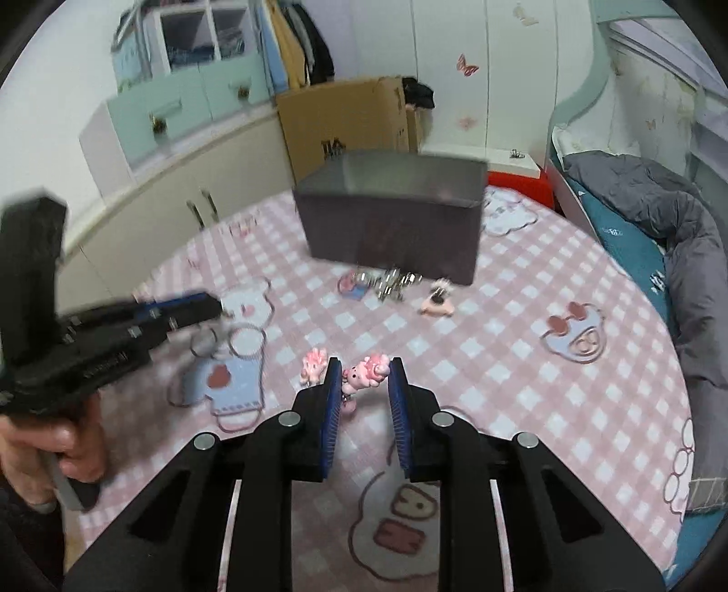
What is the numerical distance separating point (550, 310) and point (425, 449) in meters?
0.164

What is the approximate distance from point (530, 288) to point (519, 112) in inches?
61.50

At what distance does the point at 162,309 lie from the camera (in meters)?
0.139

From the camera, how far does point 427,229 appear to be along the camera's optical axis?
0.179m

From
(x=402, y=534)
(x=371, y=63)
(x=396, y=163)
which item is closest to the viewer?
(x=402, y=534)

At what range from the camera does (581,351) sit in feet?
0.473

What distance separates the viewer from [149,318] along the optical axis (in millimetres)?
120

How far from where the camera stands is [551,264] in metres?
0.201

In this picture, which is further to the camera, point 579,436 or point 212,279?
point 212,279

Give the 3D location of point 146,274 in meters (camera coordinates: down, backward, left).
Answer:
(-0.060, -0.587, 0.581)

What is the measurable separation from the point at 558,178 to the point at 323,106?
1.154 meters

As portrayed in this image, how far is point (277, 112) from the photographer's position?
0.928 m

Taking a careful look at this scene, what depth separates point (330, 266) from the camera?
23.8cm

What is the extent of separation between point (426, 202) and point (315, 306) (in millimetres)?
108

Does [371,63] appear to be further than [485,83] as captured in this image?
Yes

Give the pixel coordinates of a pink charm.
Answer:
(365, 371)

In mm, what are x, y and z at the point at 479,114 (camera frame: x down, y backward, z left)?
(-1014, -1234, -650)

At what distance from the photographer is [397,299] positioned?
20.1cm
